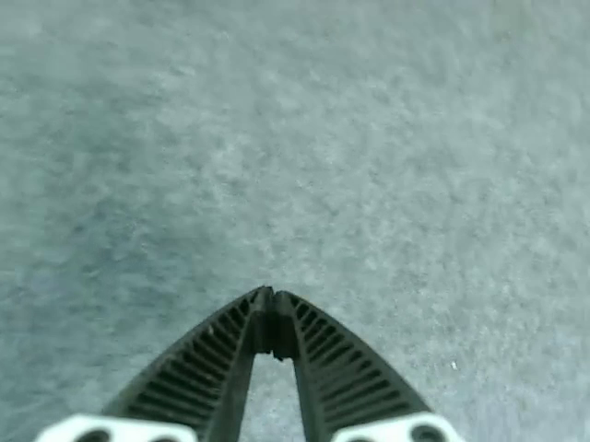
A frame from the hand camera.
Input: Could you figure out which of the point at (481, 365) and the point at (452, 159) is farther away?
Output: The point at (452, 159)
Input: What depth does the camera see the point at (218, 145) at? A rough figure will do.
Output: 224 mm
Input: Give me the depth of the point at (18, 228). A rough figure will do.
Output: 201 mm
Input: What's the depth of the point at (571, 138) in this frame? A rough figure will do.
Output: 251 mm
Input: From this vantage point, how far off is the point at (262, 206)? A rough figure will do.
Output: 217 mm
